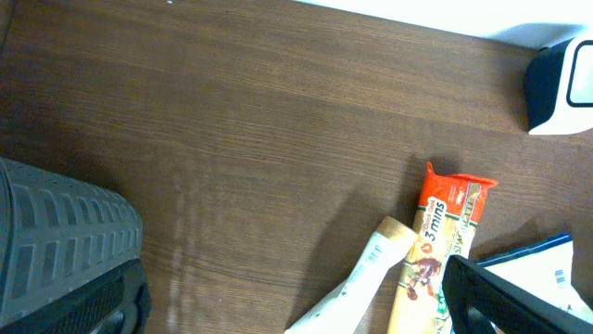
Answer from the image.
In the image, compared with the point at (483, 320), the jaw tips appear higher.
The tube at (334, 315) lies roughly 12.8 in from the fingertips.
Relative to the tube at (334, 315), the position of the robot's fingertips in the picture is higher.
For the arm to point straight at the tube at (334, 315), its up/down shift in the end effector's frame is 10.3 in down.
